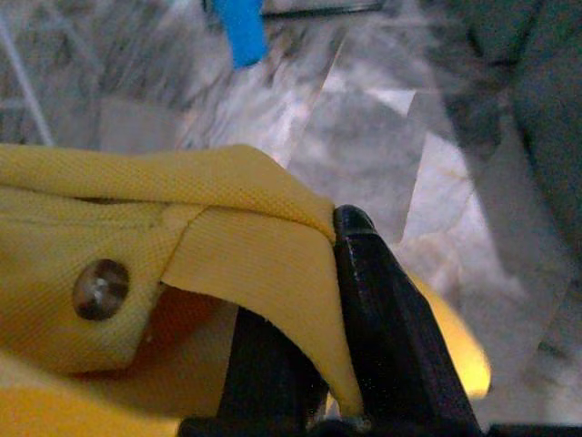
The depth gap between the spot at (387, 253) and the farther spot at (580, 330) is 625mm.
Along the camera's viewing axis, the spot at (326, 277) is 64mm out.
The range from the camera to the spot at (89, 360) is 62mm.
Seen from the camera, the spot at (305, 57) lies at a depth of 1092mm.
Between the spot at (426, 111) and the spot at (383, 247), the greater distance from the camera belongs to the spot at (426, 111).
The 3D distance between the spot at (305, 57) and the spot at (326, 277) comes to 1134mm.
